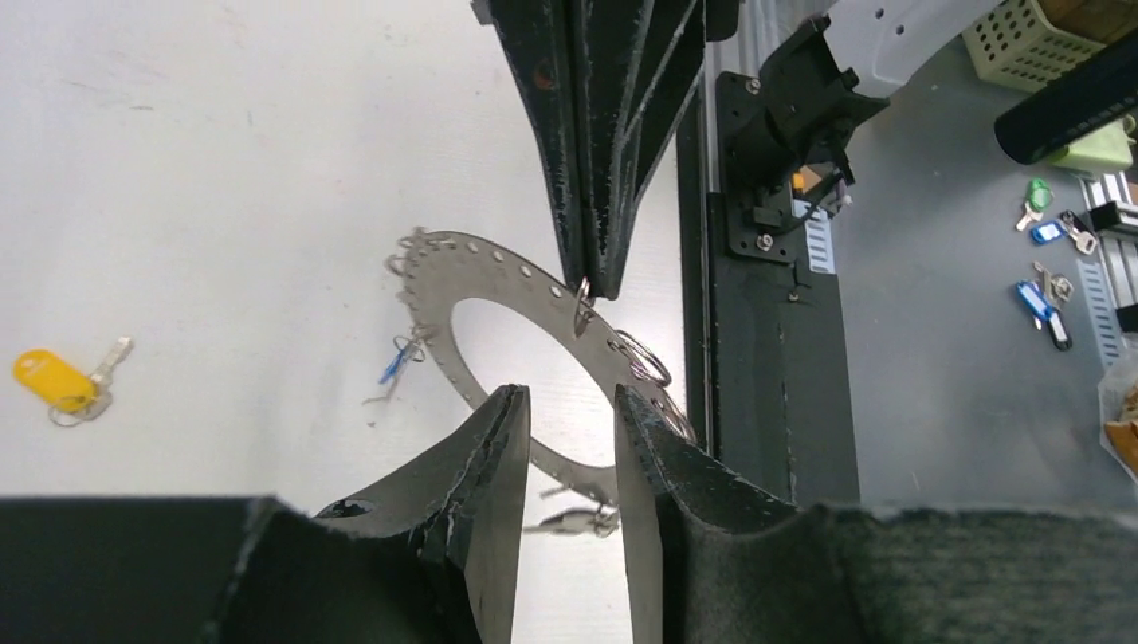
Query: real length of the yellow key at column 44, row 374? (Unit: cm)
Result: 5.1
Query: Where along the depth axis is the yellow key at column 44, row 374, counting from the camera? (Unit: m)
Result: 0.343
